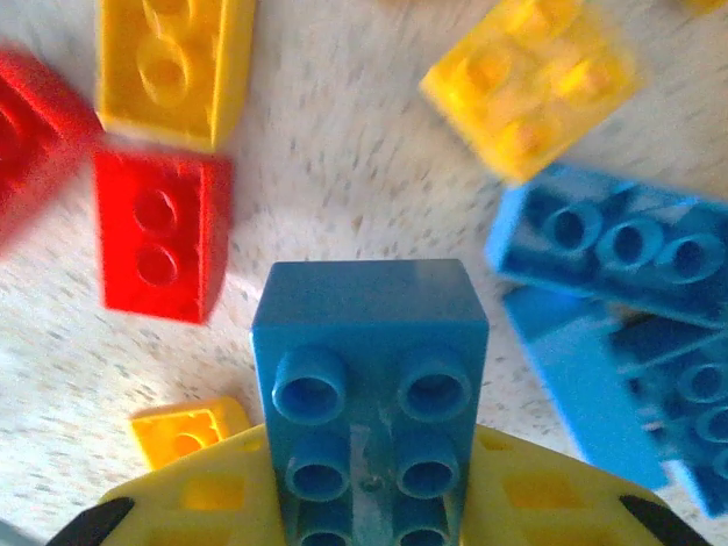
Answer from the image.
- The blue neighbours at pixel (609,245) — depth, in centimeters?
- The camera sees the blue neighbours at pixel (609,245) at a depth of 11.7 centimeters.
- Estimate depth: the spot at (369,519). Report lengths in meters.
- The spot at (369,519) sits 0.077 meters from the camera.
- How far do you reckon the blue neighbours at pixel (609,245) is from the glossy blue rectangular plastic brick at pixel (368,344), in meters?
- The Euclidean distance from the blue neighbours at pixel (609,245) to the glossy blue rectangular plastic brick at pixel (368,344) measures 0.084 meters.
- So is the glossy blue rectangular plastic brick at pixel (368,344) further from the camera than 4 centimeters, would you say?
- Yes
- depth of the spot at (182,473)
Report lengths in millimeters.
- Looking through the camera, the spot at (182,473) is about 69 millimeters away.
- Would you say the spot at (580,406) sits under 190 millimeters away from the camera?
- Yes
